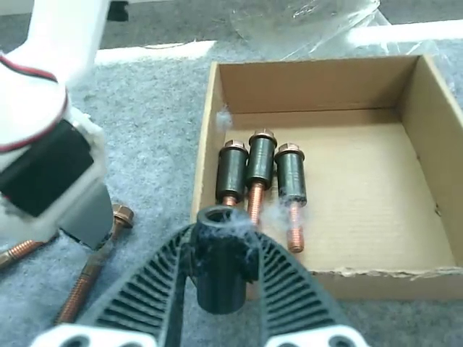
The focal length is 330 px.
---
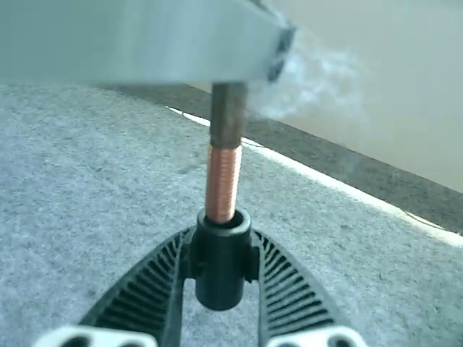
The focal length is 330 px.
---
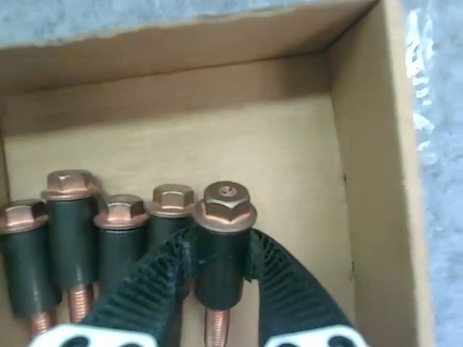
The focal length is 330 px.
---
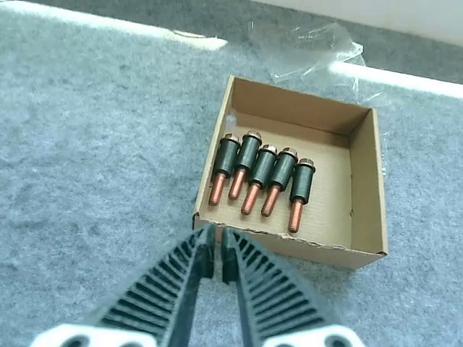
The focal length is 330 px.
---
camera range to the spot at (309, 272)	28.7 centimeters
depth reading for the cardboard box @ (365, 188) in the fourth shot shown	30.2 centimeters
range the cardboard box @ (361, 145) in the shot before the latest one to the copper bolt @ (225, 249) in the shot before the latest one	6.2 centimeters
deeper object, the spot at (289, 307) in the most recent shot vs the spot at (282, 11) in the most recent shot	The spot at (282, 11) in the most recent shot
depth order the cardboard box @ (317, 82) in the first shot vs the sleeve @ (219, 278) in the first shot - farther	The cardboard box
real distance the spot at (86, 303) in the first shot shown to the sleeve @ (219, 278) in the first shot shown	11.7 centimeters
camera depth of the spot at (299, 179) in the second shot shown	40.2 centimeters
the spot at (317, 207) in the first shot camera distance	21.4 centimeters
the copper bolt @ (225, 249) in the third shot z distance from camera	10.7 centimeters
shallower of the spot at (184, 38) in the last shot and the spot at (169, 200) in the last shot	The spot at (169, 200) in the last shot
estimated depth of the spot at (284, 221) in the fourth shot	30.4 centimeters
